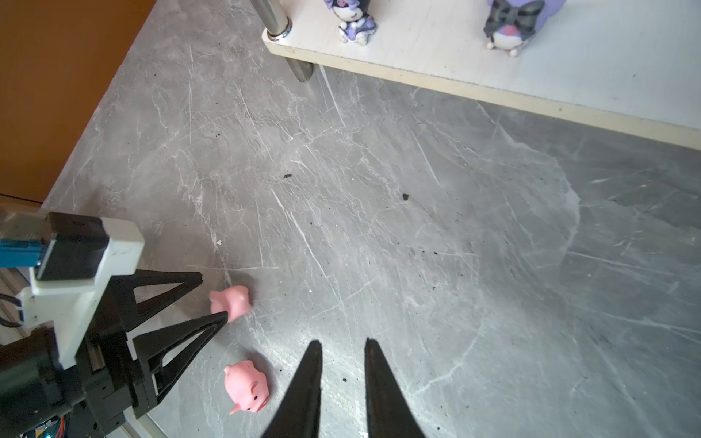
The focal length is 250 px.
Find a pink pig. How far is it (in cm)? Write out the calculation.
Pixel: (244, 380)
Edge pixels: (226, 390), (267, 383)
Size in the image = sqrt((267 - 226)^2 + (390 - 383)^2) = 42 px
True size ≈ 3.8 cm
Depth = focal length * true size / size in the image = 250 * 3.8 / 42 = 22.6 cm
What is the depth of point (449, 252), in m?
0.230
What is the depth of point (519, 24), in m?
0.160
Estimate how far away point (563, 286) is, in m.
0.199
